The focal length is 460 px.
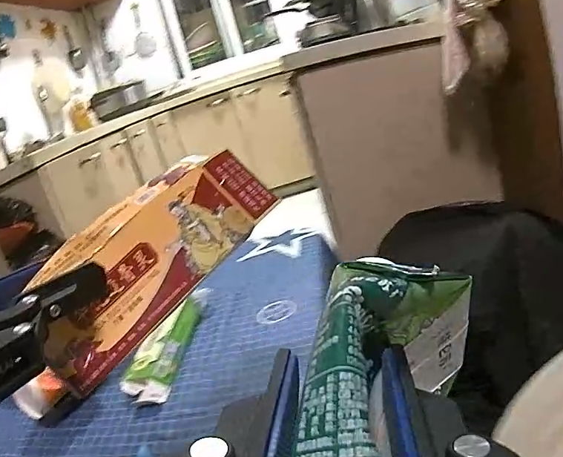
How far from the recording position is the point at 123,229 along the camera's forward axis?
0.768 ft

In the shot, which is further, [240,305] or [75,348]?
[240,305]

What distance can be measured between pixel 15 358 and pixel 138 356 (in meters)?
0.334

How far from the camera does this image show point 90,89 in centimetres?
277.6

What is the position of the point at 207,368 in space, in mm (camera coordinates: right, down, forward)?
(-76, 136, 432)

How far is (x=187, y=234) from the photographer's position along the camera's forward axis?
249 millimetres

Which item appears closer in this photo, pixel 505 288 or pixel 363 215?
pixel 505 288

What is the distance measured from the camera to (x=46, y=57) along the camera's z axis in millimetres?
2285

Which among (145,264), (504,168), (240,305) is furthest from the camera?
(504,168)

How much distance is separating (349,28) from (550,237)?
37.82 inches

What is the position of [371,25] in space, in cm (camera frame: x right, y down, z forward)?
(27.6, -66.5, 136.0)

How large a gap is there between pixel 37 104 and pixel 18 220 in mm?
1175

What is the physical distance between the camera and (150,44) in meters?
2.886

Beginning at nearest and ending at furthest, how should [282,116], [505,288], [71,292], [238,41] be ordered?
[71,292] < [505,288] < [282,116] < [238,41]

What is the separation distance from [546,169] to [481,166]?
0.257 metres

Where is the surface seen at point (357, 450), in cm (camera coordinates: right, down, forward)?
(1.5, 4.5, 8.4)

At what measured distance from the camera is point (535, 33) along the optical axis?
79.4 centimetres

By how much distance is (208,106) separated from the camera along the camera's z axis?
2656 mm

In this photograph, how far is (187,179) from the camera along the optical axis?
0.259m

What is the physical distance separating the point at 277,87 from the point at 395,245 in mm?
1800

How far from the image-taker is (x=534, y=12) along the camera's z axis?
0.776 metres

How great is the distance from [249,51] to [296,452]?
3.236 m

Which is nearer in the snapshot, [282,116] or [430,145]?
[430,145]
